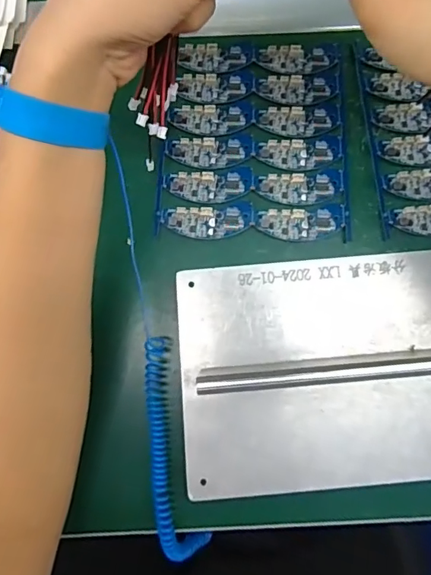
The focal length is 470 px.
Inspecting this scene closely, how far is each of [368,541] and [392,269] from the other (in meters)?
0.30

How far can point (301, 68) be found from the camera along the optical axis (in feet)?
1.11

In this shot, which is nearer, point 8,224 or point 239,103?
point 8,224

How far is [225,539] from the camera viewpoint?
0.49 m

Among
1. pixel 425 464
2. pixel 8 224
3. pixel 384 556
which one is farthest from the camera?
pixel 384 556

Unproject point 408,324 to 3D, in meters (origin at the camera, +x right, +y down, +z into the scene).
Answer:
(0.128, 0.022, 0.322)

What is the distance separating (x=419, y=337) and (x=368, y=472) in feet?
0.29

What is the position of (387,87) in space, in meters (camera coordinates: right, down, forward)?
(0.132, -0.153, 0.337)

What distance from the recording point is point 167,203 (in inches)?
13.40

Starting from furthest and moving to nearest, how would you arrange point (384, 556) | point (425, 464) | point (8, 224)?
point (384, 556), point (425, 464), point (8, 224)

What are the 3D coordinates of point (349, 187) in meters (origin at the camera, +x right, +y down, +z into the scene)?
(0.097, -0.074, 0.334)

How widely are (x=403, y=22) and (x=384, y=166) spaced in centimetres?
15.2

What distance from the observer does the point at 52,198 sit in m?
0.22

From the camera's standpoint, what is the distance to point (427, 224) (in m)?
0.33

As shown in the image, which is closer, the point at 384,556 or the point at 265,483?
the point at 265,483

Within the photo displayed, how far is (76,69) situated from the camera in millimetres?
202

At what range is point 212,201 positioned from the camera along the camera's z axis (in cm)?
33.6

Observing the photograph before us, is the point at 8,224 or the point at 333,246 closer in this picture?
the point at 8,224

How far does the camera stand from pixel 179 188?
33.8cm

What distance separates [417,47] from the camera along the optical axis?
7.63 inches

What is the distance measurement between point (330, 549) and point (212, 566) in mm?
113

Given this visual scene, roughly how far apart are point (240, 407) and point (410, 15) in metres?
0.25

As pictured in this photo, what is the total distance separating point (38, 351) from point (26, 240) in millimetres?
58
